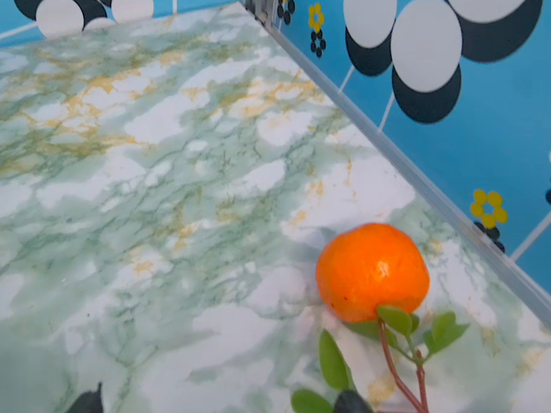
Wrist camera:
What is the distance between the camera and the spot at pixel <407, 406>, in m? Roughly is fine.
0.24 m

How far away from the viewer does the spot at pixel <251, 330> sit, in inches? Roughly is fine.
10 in

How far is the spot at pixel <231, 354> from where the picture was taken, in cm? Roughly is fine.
25 cm

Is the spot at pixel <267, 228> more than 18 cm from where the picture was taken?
Yes

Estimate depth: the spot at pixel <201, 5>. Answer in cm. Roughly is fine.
57 cm

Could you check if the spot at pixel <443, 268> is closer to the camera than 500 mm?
Yes

